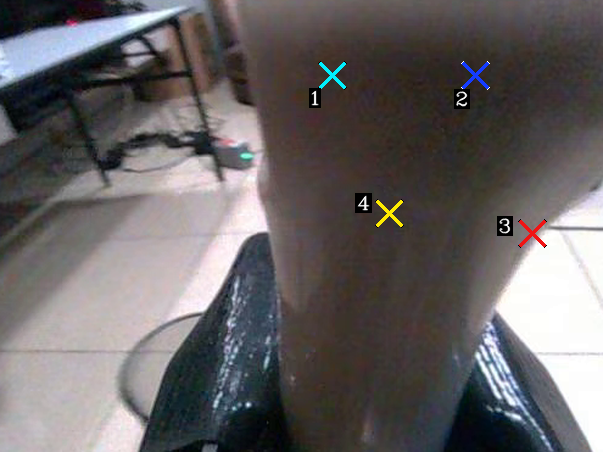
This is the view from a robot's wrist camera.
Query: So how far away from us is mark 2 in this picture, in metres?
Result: ~0.046 metres
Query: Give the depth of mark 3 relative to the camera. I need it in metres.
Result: ~0.059 metres
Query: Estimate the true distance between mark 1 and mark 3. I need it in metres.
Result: ~0.031 metres
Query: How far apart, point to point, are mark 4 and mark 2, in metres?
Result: ~0.016 metres
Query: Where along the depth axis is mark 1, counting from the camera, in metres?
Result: ~0.048 metres
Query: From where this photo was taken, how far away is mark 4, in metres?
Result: ~0.053 metres
